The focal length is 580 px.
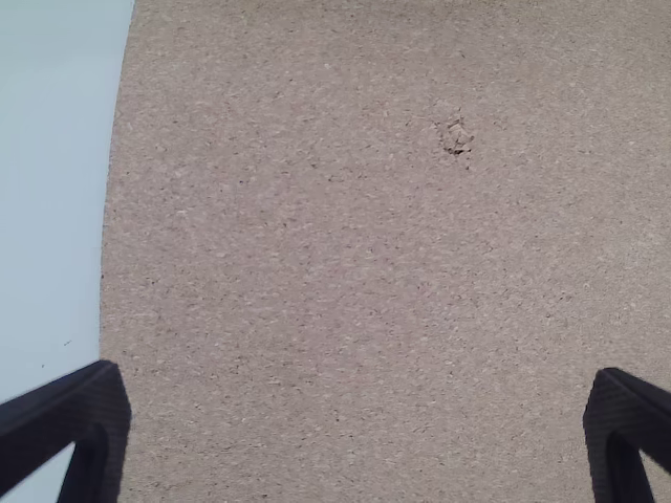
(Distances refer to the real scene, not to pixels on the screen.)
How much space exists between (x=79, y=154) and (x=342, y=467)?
14.6cm

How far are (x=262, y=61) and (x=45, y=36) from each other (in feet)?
0.309

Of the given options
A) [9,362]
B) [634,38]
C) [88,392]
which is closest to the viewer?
[88,392]

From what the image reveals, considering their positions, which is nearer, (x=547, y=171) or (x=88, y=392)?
(x=88, y=392)

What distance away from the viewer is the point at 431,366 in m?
0.194

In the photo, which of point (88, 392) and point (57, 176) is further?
point (57, 176)

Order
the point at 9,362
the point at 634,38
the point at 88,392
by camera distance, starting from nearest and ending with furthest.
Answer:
1. the point at 88,392
2. the point at 9,362
3. the point at 634,38

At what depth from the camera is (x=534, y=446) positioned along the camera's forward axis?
0.199 metres

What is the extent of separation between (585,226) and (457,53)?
0.258ft

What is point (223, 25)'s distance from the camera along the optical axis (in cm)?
18.6

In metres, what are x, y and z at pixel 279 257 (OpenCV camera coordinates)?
(-0.027, -0.002, 0.188)

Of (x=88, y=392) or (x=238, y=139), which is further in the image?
(x=238, y=139)

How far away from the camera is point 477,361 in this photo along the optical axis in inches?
7.69

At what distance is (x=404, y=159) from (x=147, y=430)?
0.424 ft

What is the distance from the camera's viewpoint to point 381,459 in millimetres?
192

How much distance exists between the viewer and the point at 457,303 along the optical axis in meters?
0.194

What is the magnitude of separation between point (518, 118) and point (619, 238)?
2.36 inches

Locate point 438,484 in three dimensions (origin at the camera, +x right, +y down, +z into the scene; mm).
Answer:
(28, 81, 194)

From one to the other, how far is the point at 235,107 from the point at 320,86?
3.0 cm

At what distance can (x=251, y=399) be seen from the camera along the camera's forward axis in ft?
0.611

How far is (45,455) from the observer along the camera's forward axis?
0.213 feet

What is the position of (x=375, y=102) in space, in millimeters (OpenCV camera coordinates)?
(5, -54, 191)

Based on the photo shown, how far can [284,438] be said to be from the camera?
0.188 m
